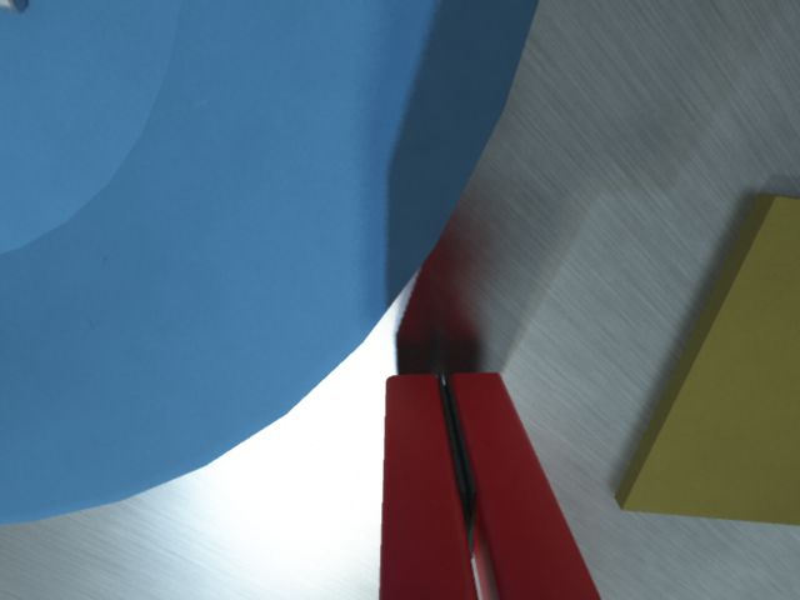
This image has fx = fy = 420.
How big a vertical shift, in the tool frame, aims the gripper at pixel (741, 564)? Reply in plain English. Just 70 millimetres down.
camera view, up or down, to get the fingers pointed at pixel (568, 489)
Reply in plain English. Down, in the image.
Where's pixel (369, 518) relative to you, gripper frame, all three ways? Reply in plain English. It needs 18 millimetres to the left, 47 millimetres down and 9 millimetres forward.
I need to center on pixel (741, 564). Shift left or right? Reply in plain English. Pretty sure it's right.
